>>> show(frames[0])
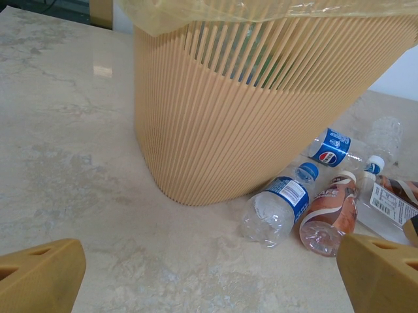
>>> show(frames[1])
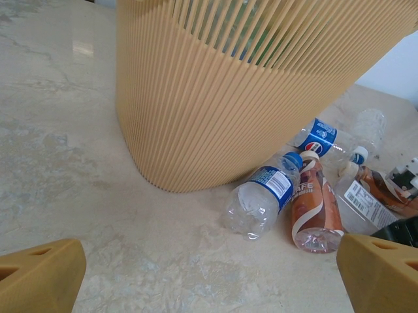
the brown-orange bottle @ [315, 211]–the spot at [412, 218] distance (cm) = 12
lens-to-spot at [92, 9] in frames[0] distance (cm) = 53
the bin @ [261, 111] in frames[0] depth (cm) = 19
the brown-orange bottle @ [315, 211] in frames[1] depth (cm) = 30
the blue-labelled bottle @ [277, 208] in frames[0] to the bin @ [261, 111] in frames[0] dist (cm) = 15
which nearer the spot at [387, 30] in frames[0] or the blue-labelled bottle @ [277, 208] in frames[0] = spot at [387, 30] in frames[0]
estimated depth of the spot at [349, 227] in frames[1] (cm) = 37
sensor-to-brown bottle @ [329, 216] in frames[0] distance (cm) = 30
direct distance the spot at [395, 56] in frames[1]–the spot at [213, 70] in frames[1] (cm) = 73
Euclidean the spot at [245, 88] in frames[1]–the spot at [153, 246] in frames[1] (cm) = 19
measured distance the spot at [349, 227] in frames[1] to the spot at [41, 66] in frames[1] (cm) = 51
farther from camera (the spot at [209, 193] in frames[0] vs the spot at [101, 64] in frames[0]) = spot at [101, 64] in frames[0]
